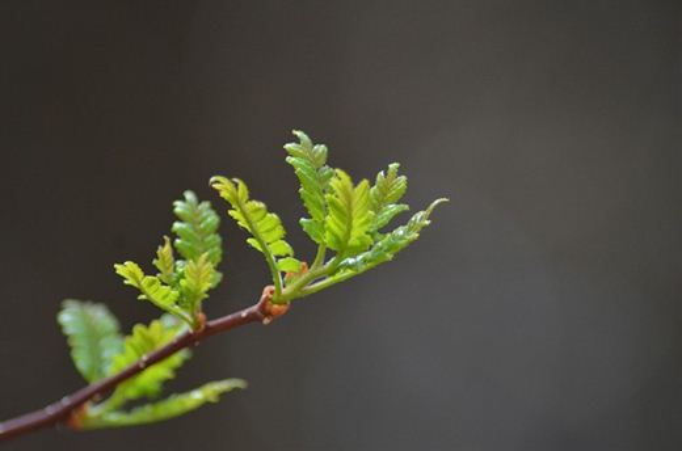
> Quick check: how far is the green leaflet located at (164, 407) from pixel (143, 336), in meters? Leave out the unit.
0.014
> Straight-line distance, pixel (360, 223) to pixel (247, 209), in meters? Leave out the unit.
0.011
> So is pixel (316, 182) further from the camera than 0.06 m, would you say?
Yes
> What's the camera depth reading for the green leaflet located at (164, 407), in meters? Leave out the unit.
0.144
